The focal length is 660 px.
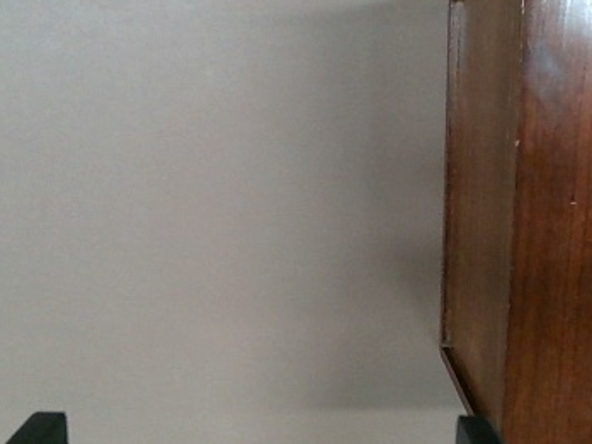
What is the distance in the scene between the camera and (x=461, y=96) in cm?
54.5

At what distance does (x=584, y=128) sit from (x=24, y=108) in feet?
1.569

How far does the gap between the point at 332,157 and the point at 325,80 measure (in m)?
0.070

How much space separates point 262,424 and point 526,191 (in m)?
0.395

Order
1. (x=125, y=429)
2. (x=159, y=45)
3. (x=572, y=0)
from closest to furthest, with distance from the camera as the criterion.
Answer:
1. (x=572, y=0)
2. (x=159, y=45)
3. (x=125, y=429)

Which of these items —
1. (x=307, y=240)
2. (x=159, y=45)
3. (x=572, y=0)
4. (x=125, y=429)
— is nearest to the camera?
(x=572, y=0)

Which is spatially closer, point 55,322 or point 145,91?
point 145,91

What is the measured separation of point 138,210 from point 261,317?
0.515 feet

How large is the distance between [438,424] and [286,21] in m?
0.423

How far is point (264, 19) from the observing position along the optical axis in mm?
585

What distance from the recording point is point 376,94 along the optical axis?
598 mm

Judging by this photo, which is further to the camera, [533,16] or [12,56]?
[12,56]

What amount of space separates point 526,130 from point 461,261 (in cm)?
18.0

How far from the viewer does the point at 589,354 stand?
1.401ft

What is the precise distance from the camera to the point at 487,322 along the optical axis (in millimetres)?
473

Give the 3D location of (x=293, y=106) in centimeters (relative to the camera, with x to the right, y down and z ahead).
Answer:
(-0.2, -10.6, 60.2)

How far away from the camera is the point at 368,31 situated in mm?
585

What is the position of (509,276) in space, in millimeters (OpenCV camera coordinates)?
(136, 34, 419)

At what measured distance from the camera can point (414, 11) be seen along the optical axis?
580 mm

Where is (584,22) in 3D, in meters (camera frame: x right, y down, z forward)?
(0.169, -0.117, 0.380)

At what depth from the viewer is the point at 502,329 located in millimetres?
434

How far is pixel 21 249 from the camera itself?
0.638 m

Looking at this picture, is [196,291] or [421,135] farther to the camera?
[196,291]
